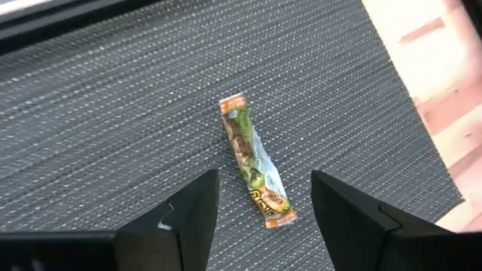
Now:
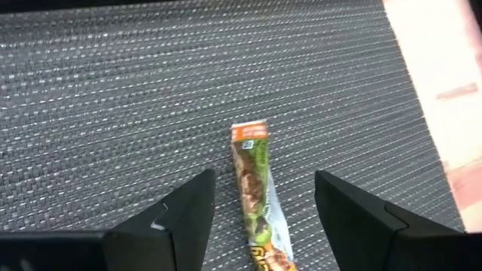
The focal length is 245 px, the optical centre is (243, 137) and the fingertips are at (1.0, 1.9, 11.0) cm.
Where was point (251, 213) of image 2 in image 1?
[245, 166]
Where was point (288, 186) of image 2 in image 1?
[274, 142]
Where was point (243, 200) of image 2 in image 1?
[237, 158]
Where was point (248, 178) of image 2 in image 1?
[237, 140]
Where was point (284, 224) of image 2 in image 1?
[275, 172]
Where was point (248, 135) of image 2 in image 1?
[232, 106]
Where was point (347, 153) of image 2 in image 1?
[323, 106]
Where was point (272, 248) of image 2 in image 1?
[266, 190]
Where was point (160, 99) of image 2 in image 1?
[157, 92]
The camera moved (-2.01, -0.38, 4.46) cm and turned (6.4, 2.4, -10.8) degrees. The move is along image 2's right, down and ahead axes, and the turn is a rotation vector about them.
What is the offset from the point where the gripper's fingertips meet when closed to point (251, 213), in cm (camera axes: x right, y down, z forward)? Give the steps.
Same point in image 1: (245, 166)
Lens distortion: small
Without the rotation = (245, 166) rotated by (-6.4, -2.4, 10.8) degrees = (227, 193)
Shift in x = 227 - 251 = -24 px
Pixels from centre = 227 - 243 = -16 px
Depth = (focal length * move right - pixels from centre * move ahead) / shift = (245 * (-2.01) - (-16) * 4.46) / (-24) = (-492.45 - (-71.36)) / (-24) = -421.09 / (-24) = 17.5 cm
Right of the camera = (x - centre x) * depth / focal length = (251 - 243) * 17.5 / 245 = 0.6 cm
Down from the camera = (y - centre y) * depth / focal length = (213 - 137) * 17.5 / 245 = 5.4 cm
From the fingertips = (right, down, depth) - fingertips = (0.6, 5.4, 17.5) - (1.0, 1.9, 11.0) = (-0.4, 3.5, 6.5) cm
Is that point where the fingertips would close? no
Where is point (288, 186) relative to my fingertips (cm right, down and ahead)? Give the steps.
Same point in image 1: (274, 142)
Lens distortion: small
Without the rotation = (274, 142) rotated by (-6.4, -2.4, 10.8) degrees = (260, 174)
Shift in x = 260 - 288 = -28 px
Pixels from centre = 260 - 243 = 17 px
Depth = (focal length * move right - pixels from centre * move ahead) / shift = (245 * (-2.01) - 17 * 4.46) / (-28) = (-492.45 - 75.82) / (-28) = -568.27 / (-28) = 20.3 cm
Right of the camera = (x - centre x) * depth / focal length = (288 - 243) * 20.3 / 245 = 3.7 cm
Down from the camera = (y - centre y) * depth / focal length = (186 - 137) * 20.3 / 245 = 4.1 cm
From the fingertips = (right, down, depth) - fingertips = (3.7, 4.1, 20.3) - (1.0, 1.9, 11.0) = (2.7, 2.2, 9.3) cm
Is that point where the fingertips would close? no
